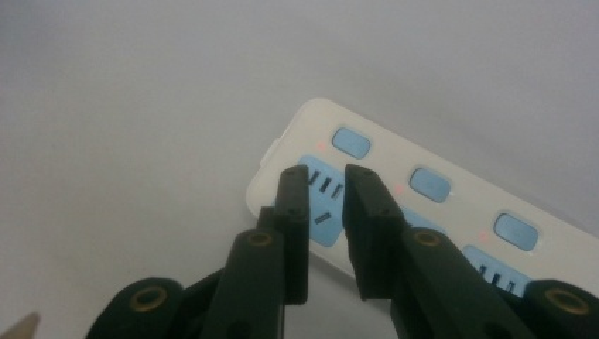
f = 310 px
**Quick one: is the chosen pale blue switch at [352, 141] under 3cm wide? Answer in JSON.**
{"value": true}

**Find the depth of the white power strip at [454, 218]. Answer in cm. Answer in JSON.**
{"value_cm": 14.0}

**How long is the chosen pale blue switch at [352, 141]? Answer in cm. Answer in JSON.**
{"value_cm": 1.9}

